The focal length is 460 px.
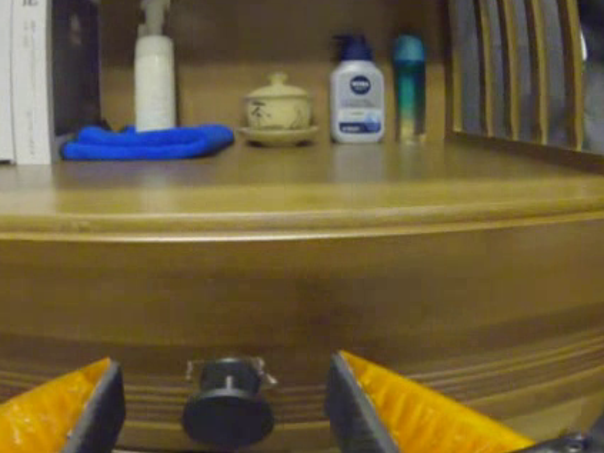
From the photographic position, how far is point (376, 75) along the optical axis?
0.471 metres

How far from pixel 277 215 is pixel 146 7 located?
0.383 m

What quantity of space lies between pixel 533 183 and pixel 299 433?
20.5cm

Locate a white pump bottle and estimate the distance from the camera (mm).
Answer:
(153, 66), 431 mm

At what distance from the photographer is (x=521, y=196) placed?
0.221 metres

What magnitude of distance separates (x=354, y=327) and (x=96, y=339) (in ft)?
0.386

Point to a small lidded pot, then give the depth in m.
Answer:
(279, 109), 0.440 m

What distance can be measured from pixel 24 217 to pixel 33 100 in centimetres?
21.6

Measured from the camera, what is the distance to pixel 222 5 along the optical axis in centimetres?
46.0

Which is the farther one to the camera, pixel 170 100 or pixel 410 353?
pixel 170 100

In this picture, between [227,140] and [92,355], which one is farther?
[227,140]

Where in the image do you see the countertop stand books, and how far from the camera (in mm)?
(24, 42), 310 mm

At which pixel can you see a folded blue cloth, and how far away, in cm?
[147, 143], 37.3 cm

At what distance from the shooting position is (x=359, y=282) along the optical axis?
0.197m

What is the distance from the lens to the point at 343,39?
478mm

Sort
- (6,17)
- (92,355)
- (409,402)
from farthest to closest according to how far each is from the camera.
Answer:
(6,17) > (92,355) > (409,402)

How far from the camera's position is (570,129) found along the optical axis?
0.313 metres

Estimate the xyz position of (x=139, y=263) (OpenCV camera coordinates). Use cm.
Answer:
(-6.7, 1.9, 18.3)

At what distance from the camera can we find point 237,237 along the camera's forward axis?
18.5 cm

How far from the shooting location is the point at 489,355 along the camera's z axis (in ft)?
0.725

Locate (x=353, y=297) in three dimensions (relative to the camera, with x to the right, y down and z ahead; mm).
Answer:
(23, 36, 199)
